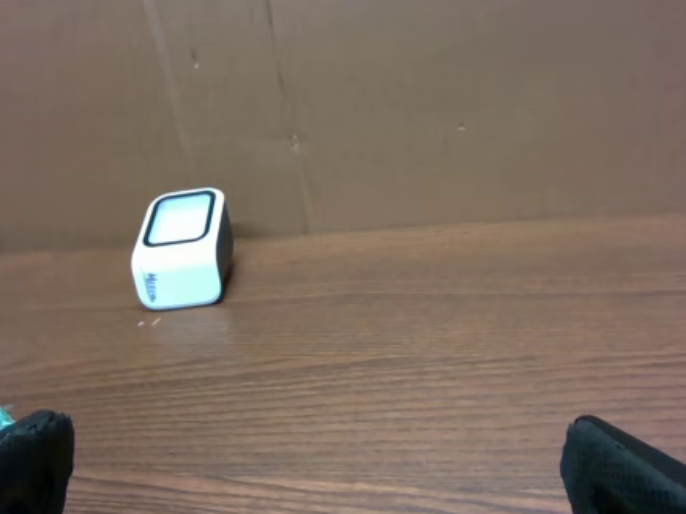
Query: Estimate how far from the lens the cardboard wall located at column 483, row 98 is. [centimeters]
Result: 55.3
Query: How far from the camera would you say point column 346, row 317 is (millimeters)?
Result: 471
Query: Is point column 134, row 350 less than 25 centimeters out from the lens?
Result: no
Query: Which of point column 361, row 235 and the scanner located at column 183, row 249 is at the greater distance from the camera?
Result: point column 361, row 235
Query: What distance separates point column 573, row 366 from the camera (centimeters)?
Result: 37.5
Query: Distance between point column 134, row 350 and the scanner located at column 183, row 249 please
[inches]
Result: 4.2
